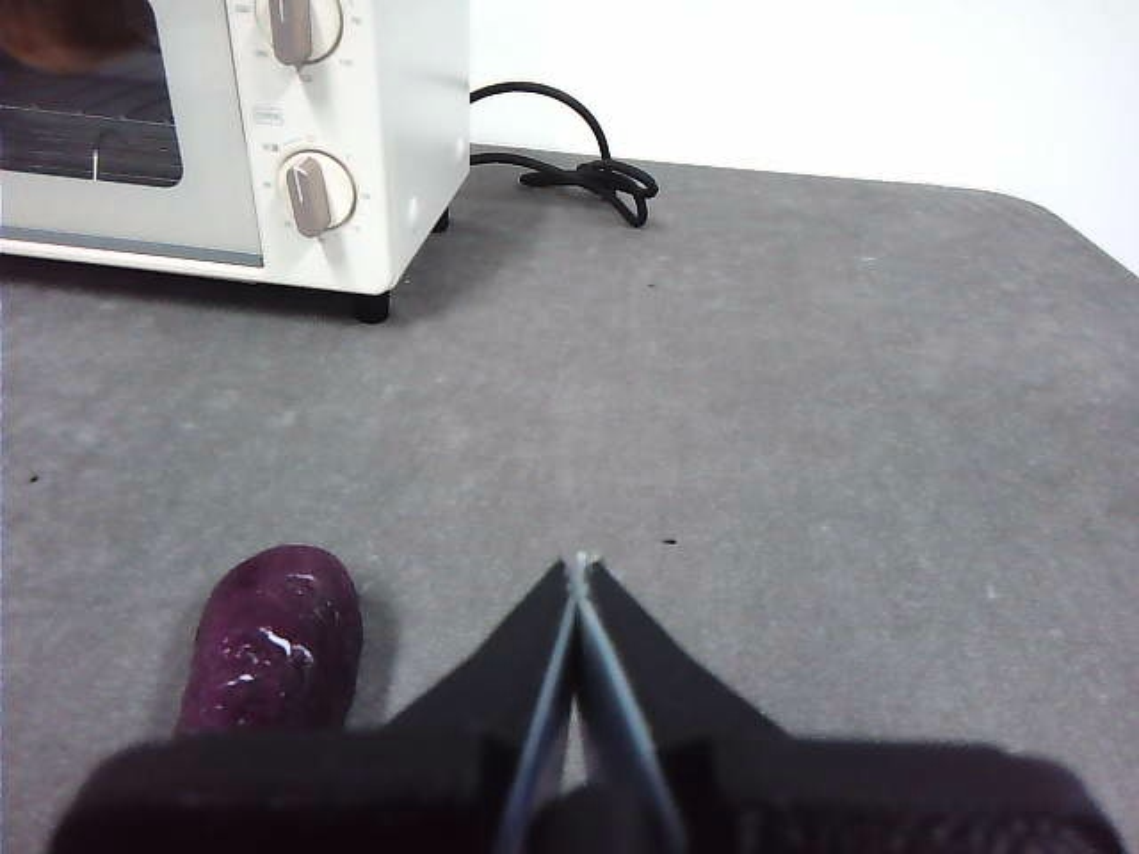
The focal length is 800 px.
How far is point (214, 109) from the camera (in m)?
0.361
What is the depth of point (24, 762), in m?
0.218
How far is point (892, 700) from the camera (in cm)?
26.4
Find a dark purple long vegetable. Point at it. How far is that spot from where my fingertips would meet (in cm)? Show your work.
Where the fingertips would meet: pixel (582, 578), depth ~ 13.4 cm
Dark purple long vegetable: pixel (278, 639), depth ~ 20.9 cm
Forward = object depth - fingertip depth = 20.9 - 13.4 = 7.5 cm
Right of the fingertips ~ -7.9 cm
Down from the fingertips ~ 3.0 cm
Distance = sqrt(forward**2 + right**2 + down**2) = sqrt(7.5**2 + (-7.9)**2 + 3.0**2) = 11.3 cm
